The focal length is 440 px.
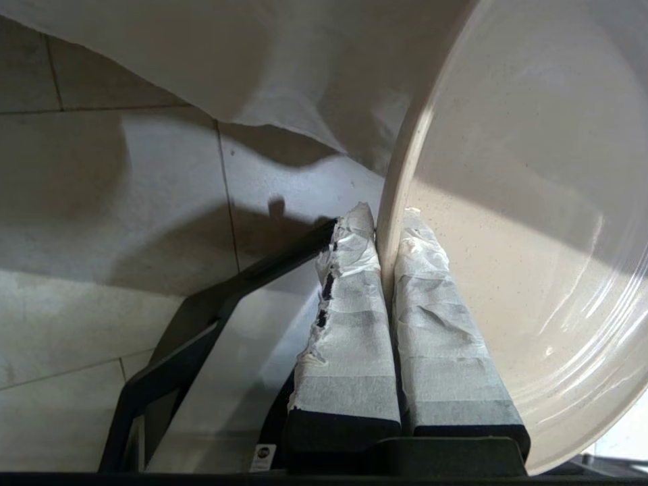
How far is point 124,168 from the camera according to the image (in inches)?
23.01

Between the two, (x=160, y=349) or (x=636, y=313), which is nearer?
(x=636, y=313)

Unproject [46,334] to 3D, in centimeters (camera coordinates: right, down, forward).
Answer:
(-36.1, 11.9, 57.8)

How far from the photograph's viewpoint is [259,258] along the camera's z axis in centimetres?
68.0

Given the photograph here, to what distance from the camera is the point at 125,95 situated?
1.875 ft

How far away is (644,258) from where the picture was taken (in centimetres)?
20.0

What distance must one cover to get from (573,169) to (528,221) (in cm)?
3.1

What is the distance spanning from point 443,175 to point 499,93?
1.52 inches

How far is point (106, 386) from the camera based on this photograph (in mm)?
619

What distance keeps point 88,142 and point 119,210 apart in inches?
3.58

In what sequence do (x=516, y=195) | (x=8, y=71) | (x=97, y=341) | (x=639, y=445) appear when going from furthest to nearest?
(x=639, y=445) → (x=97, y=341) → (x=8, y=71) → (x=516, y=195)

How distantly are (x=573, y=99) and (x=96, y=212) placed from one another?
56.8 centimetres

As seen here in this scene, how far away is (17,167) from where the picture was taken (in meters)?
0.537

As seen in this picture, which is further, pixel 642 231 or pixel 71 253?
pixel 71 253

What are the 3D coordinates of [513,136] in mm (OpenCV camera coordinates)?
(76, -43, 171)

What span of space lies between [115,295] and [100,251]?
0.209 ft

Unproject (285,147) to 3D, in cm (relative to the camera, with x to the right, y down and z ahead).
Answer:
(-5.8, -14.5, 66.7)

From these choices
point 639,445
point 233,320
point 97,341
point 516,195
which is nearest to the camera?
point 516,195

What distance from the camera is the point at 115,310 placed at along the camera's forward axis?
609 millimetres

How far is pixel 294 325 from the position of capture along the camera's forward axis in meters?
0.452

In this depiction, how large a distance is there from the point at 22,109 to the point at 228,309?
1.163 feet

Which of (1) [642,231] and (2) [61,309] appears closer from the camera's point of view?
(1) [642,231]

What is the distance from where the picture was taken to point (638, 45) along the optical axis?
0.172 m
